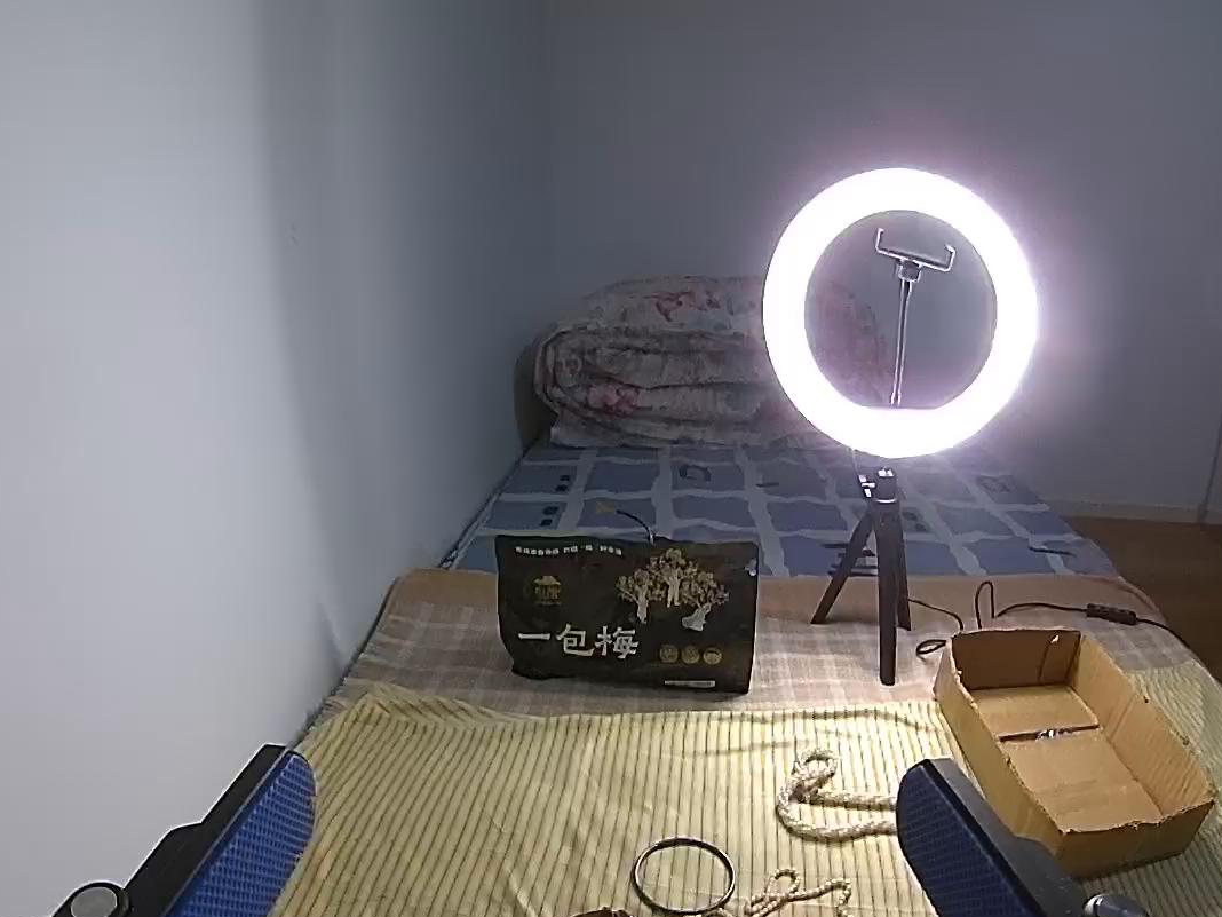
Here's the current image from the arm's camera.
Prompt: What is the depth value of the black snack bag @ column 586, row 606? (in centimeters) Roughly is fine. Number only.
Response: 65

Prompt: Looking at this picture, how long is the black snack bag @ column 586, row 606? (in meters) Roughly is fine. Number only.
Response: 0.24

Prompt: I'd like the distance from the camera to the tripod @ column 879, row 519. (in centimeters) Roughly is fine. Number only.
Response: 65

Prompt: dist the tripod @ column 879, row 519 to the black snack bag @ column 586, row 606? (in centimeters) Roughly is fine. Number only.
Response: 30

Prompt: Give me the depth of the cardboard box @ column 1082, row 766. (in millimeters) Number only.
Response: 490

